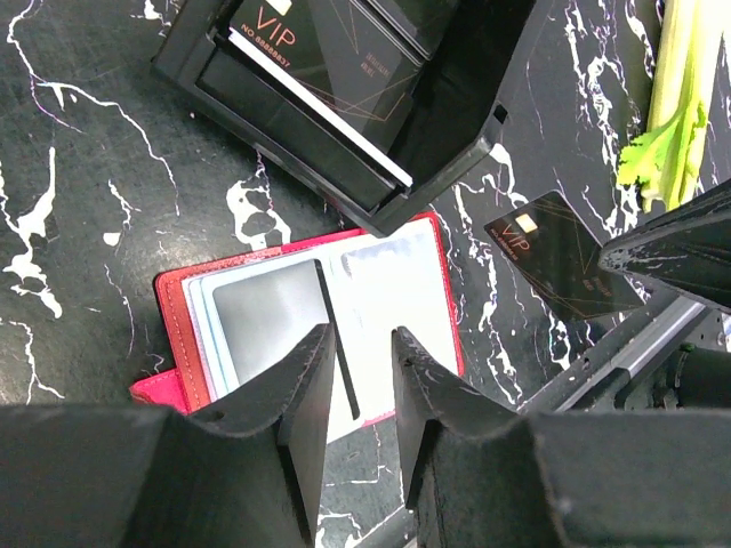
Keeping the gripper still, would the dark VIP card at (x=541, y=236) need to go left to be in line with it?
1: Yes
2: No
1
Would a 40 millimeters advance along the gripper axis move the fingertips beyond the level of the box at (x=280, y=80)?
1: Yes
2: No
2
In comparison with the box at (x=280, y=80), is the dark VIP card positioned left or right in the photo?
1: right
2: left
1
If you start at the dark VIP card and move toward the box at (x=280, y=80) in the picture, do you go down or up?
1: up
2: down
1
